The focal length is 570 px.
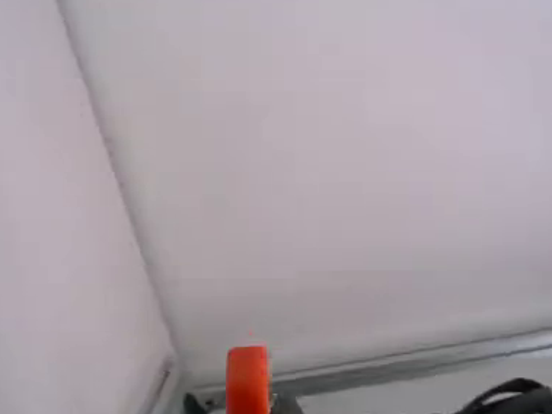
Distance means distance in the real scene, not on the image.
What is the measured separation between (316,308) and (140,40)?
20.91 inches

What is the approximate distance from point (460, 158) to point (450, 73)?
13.1cm

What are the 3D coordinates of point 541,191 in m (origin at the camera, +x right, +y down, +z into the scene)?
(0.415, -0.023, 0.898)

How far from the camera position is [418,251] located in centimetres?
94.4

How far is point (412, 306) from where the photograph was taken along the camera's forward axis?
3.187 feet

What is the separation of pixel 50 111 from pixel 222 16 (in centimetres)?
29.3

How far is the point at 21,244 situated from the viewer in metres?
0.650

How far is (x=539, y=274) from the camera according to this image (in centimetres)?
93.4

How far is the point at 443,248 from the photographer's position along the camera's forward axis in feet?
3.079

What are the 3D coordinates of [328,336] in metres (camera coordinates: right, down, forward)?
(0.092, 0.228, 1.002)

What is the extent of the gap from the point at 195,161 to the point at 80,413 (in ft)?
1.410

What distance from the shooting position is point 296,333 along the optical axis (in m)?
1.007

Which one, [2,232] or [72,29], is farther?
[72,29]

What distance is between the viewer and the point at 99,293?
0.811 m

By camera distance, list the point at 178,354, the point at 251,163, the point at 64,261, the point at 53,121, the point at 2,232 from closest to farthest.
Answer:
the point at 2,232 → the point at 64,261 → the point at 53,121 → the point at 251,163 → the point at 178,354

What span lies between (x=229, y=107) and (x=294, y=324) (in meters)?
0.392

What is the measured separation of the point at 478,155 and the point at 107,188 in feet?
1.935

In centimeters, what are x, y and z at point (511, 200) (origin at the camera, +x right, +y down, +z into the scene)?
(37.2, -1.0, 90.6)

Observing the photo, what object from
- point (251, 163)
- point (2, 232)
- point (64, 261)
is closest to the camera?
point (2, 232)

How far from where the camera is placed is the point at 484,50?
849mm

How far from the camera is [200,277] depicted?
0.996 m

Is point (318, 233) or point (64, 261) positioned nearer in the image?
point (64, 261)
